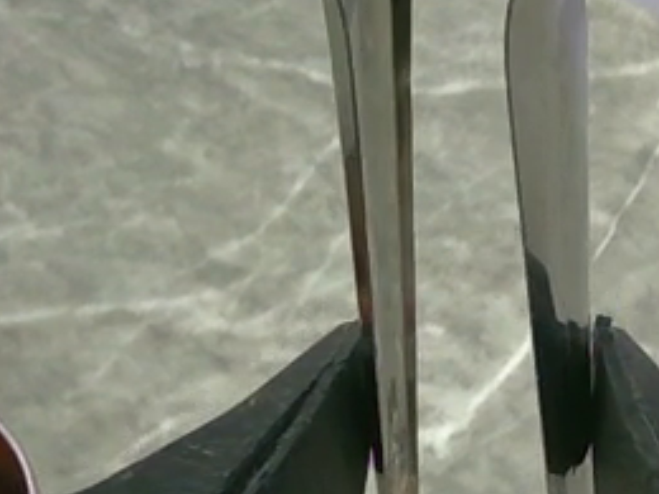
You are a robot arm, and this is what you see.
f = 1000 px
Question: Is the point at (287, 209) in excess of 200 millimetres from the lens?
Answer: Yes

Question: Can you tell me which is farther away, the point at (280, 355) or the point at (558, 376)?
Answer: The point at (280, 355)

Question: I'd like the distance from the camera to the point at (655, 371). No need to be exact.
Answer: 118 millimetres

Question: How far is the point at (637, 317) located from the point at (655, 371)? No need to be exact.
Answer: 269 millimetres

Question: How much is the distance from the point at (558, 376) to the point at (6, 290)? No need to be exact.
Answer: 328 millimetres

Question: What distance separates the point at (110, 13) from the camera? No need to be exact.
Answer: 535 millimetres

